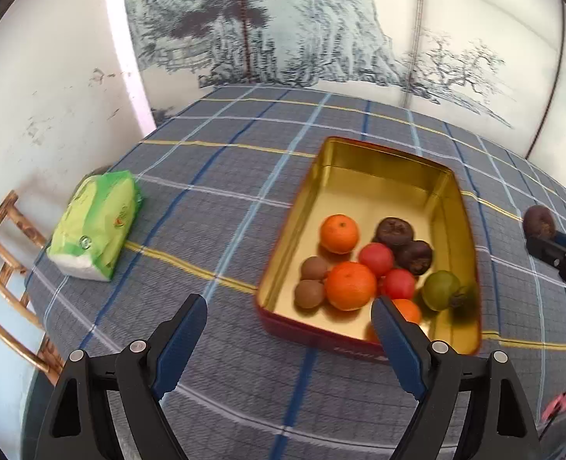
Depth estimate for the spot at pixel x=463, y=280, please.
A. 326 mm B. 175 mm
B
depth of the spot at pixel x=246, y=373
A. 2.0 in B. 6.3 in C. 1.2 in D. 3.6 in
B
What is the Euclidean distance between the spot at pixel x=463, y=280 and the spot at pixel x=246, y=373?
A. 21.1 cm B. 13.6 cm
A
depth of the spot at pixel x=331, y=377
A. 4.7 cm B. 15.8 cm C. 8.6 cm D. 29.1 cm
B
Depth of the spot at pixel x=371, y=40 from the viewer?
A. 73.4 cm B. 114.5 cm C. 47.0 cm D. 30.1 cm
C
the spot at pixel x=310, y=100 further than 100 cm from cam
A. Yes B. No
B
